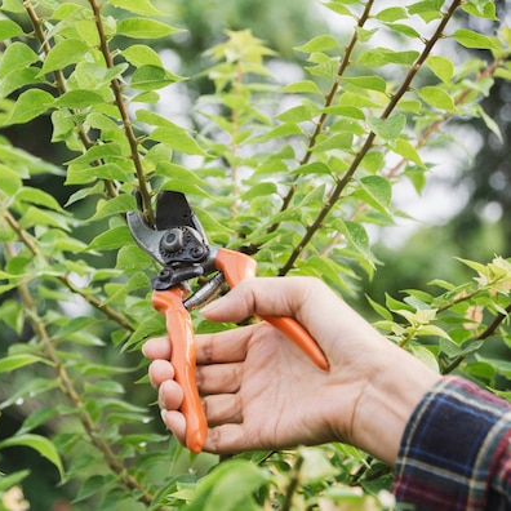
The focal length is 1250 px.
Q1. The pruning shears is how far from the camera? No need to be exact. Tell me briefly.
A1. Approximately 0.88 m.

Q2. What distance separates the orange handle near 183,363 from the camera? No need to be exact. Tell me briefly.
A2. Looks like 0.86 m.

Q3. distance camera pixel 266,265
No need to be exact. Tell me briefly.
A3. The camera is 0.93 m from pixel 266,265.

